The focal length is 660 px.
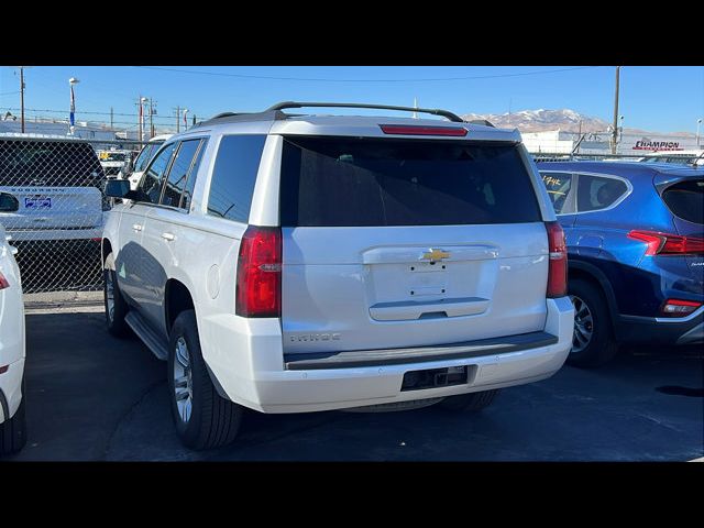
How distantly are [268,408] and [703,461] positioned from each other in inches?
111

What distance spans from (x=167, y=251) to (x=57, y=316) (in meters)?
3.83

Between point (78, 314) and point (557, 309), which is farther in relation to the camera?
point (78, 314)

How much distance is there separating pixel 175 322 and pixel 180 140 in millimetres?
1537

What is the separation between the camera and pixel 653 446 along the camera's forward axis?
436 centimetres

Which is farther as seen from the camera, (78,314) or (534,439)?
(78,314)

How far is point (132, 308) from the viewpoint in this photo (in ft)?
19.6

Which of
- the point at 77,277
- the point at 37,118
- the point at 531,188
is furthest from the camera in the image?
the point at 37,118

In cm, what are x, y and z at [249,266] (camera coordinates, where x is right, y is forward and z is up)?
(-50, 321, -1)

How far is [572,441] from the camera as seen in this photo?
438 centimetres

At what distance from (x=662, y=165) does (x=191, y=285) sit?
4.42 metres

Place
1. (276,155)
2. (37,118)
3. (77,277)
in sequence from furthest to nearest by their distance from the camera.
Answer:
(37,118) > (77,277) > (276,155)

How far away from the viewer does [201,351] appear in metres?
3.73

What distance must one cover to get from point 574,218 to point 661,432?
231 cm

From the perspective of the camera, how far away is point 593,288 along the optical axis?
19.5 feet

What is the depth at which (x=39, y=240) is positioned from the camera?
8.34 meters

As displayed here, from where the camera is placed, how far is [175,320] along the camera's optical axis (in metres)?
4.22

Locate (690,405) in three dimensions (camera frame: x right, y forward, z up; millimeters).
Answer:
(2643, 5152, -1104)

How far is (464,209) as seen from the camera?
12.0 ft

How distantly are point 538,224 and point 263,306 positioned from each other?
1.73 metres

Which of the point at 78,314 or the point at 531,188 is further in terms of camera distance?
the point at 78,314

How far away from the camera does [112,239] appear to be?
617 cm

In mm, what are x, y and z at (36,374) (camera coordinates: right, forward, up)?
(-2625, 5492, -921)
